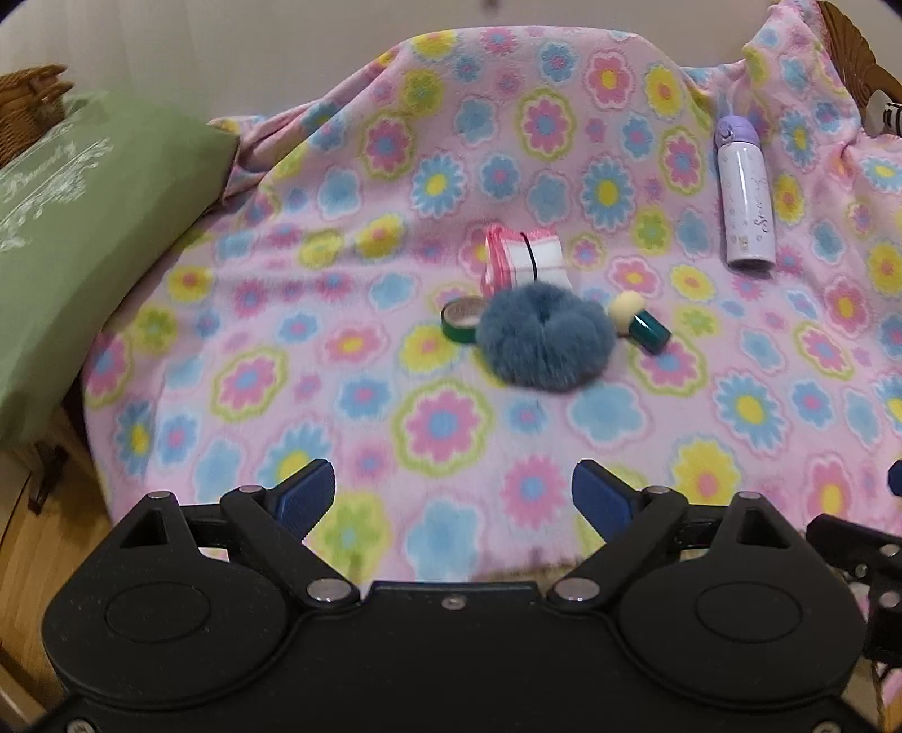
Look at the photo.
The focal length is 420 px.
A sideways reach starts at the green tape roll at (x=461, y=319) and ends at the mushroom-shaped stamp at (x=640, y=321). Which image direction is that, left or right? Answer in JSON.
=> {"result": "right"}
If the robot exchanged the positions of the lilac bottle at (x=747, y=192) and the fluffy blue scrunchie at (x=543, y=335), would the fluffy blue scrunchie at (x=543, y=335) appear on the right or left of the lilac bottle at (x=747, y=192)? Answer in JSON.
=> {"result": "right"}
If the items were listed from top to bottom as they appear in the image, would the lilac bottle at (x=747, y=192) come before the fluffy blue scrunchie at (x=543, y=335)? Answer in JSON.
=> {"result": "yes"}
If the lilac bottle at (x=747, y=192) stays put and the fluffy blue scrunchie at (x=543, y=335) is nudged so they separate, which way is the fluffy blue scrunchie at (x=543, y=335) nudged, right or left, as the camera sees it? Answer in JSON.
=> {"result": "left"}
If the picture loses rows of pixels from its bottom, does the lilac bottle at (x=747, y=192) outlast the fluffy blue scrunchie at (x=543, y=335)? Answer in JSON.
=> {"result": "yes"}
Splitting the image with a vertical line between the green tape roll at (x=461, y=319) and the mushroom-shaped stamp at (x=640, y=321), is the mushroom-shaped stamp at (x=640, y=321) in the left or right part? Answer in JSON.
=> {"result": "right"}
